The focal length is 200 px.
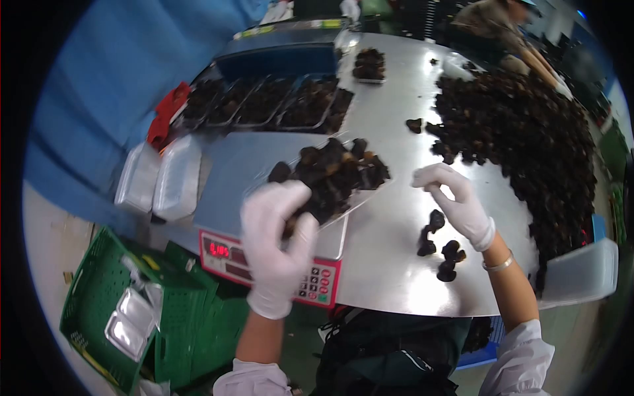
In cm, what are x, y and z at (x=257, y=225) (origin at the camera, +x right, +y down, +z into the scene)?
(-7.1, 2.3, 18.4)

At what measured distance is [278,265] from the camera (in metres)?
0.188

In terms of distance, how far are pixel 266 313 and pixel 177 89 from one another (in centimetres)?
101.9

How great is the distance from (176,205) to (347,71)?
0.686 metres

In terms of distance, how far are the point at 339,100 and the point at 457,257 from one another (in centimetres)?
49.7

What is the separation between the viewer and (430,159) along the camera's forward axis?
1.456ft

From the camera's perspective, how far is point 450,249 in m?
0.361

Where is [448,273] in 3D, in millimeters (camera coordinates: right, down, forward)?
(238, 147, 345)

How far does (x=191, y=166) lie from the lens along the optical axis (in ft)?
1.531

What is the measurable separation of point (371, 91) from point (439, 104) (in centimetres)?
21.8

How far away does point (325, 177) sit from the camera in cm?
28.5

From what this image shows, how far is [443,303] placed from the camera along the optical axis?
326 millimetres

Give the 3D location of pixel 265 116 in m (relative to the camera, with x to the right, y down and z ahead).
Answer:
(-0.177, -0.227, 0.487)

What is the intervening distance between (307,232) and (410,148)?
380mm

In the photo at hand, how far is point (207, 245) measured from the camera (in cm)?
36.0

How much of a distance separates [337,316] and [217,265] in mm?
431

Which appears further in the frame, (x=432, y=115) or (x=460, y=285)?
(x=432, y=115)

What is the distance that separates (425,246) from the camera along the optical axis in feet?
1.224

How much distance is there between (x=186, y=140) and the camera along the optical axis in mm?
471
